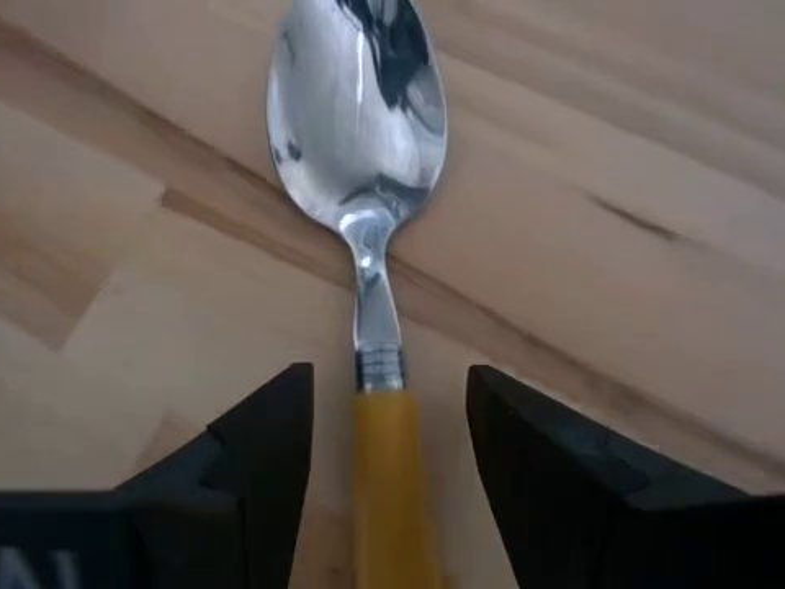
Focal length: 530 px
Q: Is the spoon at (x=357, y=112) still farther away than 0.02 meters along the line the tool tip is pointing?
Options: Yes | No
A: Yes
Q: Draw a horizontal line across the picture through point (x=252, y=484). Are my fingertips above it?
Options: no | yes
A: yes
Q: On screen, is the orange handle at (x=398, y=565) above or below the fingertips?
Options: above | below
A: below
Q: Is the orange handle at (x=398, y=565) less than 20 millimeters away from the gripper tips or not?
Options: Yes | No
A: No
